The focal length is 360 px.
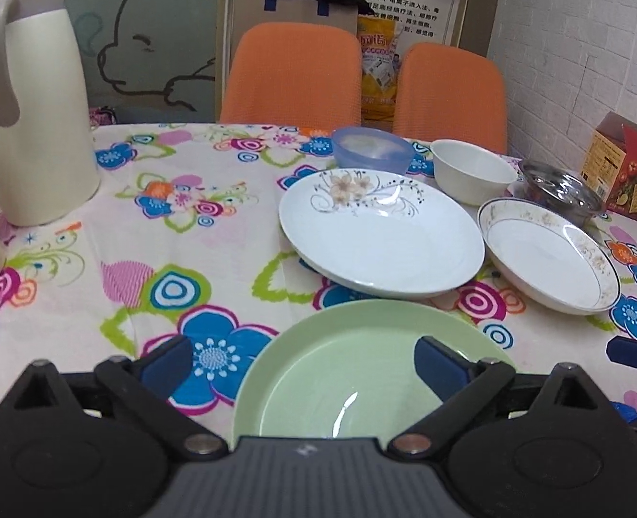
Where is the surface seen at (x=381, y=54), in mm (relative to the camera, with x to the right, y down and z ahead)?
(232, -743, 1142)

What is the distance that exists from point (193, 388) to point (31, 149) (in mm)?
261

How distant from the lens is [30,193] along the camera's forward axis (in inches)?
10.21

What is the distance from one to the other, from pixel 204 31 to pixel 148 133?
3.342 ft

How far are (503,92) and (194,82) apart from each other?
118.2 cm

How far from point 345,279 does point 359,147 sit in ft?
0.838

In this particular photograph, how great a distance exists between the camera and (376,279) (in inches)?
10.97

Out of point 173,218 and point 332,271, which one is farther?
point 173,218

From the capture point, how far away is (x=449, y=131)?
0.931m

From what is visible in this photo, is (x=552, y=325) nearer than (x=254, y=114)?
Yes

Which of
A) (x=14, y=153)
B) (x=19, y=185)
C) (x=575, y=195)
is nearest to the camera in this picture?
(x=14, y=153)

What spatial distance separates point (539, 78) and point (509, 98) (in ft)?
0.629

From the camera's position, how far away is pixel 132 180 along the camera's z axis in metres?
0.363

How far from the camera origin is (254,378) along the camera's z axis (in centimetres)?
18.0

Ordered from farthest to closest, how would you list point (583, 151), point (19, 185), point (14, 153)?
point (583, 151), point (19, 185), point (14, 153)

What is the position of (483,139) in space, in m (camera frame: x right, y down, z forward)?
(0.491, -0.351, 0.942)

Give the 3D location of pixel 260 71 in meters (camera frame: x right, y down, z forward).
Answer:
(-0.151, -0.489, 0.837)

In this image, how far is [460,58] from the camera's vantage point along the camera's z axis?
0.863 meters

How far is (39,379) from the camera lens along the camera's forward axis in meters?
0.072

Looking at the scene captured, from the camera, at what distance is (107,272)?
0.821ft

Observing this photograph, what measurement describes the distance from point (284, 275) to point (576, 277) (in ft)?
0.995

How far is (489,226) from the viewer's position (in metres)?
0.340
